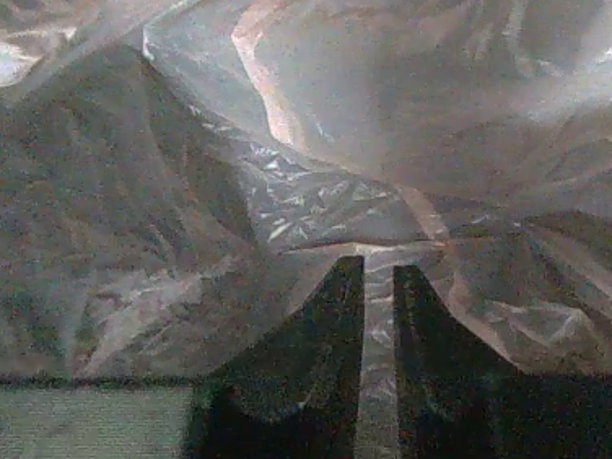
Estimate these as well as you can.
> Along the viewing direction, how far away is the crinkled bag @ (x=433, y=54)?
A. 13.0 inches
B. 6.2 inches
B
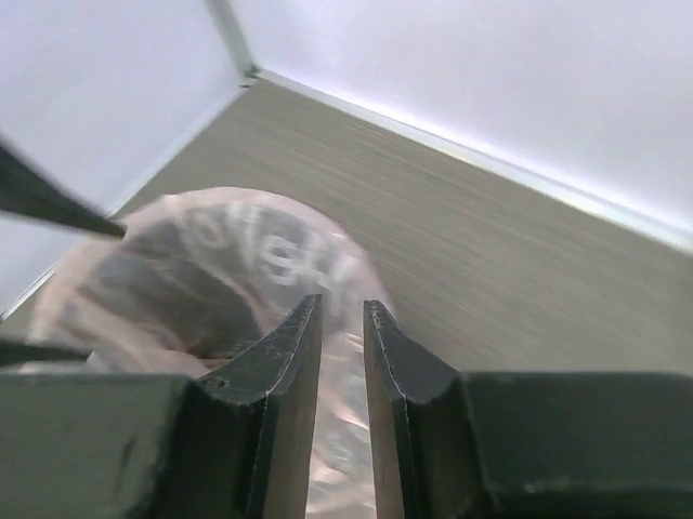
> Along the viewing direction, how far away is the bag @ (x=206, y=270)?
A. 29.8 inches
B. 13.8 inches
B
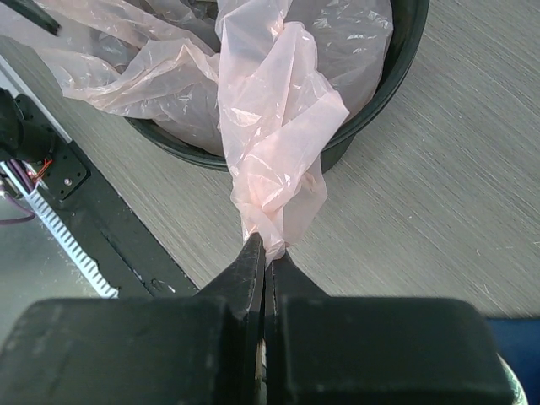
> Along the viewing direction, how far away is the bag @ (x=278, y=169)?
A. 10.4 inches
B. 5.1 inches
B
